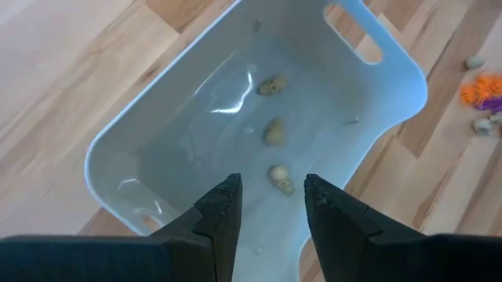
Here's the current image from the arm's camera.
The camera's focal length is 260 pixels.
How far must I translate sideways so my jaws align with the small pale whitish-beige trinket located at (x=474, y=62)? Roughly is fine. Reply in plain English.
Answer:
Roughly 26 cm right.
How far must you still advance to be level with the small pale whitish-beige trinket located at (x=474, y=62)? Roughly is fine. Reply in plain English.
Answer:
23 cm ahead.
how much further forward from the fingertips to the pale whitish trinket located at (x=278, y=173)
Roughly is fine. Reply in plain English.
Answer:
11 cm along the approach axis.
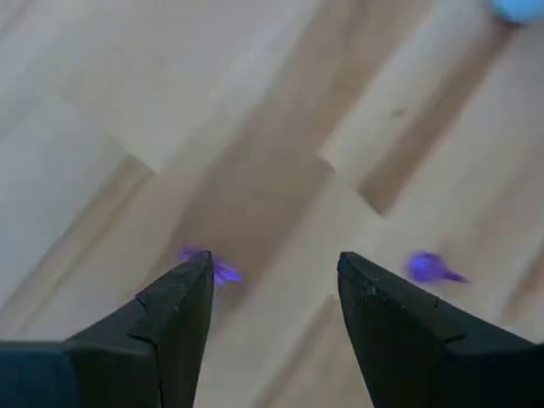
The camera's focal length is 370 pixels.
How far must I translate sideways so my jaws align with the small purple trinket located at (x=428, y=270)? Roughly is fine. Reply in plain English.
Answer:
Roughly 8 cm right.
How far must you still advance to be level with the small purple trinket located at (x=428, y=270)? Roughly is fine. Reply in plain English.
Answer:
5 cm ahead.
